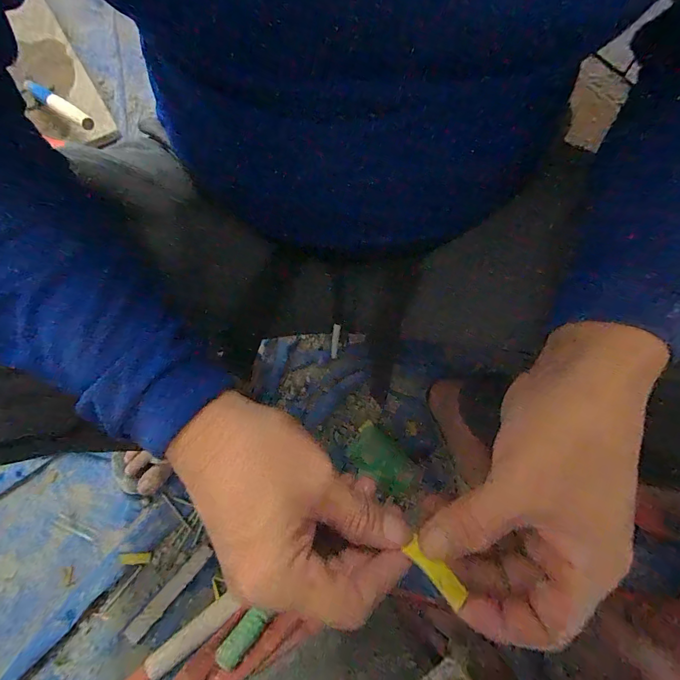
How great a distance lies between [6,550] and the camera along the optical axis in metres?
0.566

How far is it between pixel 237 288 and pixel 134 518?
1.566 feet

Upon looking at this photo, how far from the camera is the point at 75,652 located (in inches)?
20.65

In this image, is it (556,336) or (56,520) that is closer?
(556,336)

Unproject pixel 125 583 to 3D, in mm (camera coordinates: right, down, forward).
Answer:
(-307, 349, 554)

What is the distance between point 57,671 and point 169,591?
0.161 m

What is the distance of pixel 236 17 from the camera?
0.816 feet

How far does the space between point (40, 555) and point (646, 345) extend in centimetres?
76.5

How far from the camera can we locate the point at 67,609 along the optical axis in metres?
0.532

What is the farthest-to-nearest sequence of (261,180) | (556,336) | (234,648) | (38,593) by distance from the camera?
(38,593) → (234,648) → (261,180) → (556,336)

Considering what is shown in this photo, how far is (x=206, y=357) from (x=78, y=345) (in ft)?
0.268

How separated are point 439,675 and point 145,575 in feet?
1.617

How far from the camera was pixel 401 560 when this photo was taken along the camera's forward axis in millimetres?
202

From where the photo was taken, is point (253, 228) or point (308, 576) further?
point (253, 228)

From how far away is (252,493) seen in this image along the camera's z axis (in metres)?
0.169

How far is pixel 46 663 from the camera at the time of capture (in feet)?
1.697

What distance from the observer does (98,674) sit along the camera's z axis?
0.509 m

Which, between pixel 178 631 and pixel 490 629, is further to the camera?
pixel 178 631

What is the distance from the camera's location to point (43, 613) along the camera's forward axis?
0.538 meters

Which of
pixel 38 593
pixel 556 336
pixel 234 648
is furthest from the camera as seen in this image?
pixel 38 593

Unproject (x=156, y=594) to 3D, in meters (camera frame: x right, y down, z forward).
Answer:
(-0.261, 0.362, 0.550)

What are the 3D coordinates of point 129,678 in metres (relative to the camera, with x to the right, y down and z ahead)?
(-0.275, 0.441, 0.504)

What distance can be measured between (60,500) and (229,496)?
596mm
